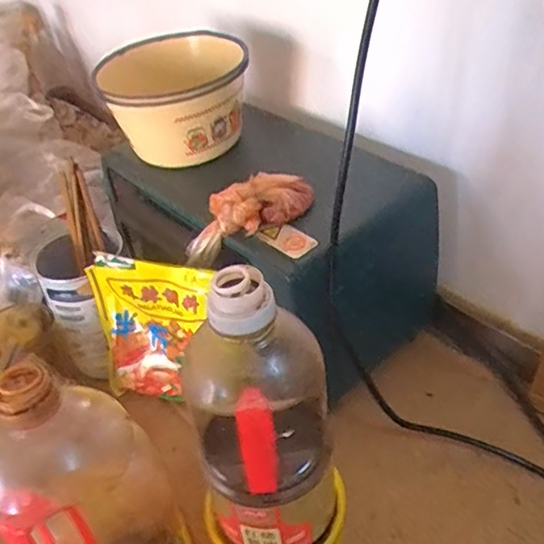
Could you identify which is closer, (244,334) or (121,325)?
(244,334)

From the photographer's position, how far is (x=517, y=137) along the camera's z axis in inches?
20.62

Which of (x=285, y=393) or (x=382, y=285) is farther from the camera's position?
(x=382, y=285)

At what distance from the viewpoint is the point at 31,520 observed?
0.33m

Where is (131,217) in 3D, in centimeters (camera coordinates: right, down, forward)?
(-16.5, -6.4, 67.5)

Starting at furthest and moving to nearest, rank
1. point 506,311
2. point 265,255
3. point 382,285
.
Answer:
point 506,311 → point 382,285 → point 265,255

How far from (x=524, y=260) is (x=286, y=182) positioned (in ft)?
0.87

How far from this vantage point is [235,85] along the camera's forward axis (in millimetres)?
566

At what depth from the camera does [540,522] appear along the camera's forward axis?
0.52 m

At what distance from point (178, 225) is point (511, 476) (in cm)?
46.7

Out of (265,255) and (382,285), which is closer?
(265,255)

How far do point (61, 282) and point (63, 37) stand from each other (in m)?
0.55

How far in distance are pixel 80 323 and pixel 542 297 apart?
495mm

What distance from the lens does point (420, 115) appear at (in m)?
0.57

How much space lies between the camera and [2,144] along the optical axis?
746mm

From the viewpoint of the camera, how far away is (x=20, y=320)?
65.5cm

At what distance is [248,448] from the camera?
1.025ft

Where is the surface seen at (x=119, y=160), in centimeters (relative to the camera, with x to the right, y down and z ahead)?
(-17.3, -12.7, 65.0)

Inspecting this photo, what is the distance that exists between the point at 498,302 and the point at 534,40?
272 millimetres

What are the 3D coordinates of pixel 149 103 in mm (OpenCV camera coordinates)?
(-117, -161, 548)

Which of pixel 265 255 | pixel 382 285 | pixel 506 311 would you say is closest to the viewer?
pixel 265 255

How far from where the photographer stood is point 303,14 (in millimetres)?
643

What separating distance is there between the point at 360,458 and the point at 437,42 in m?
0.40
